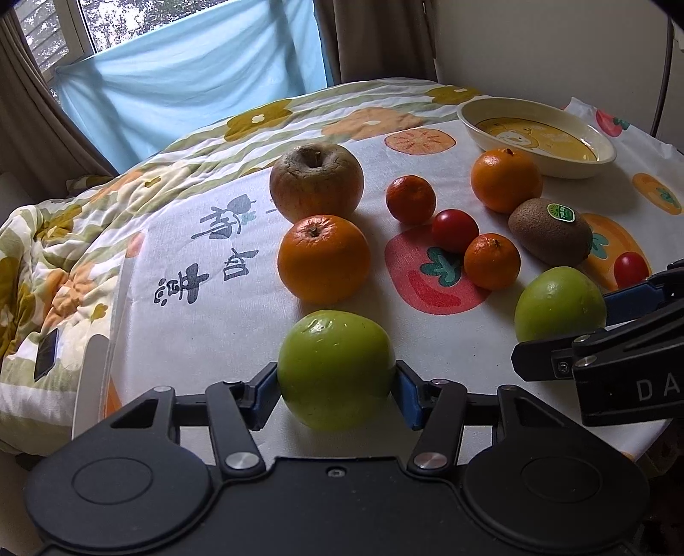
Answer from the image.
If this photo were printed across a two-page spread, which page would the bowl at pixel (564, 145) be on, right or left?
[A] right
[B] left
A
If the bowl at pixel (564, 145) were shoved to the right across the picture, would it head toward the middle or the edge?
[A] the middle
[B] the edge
B
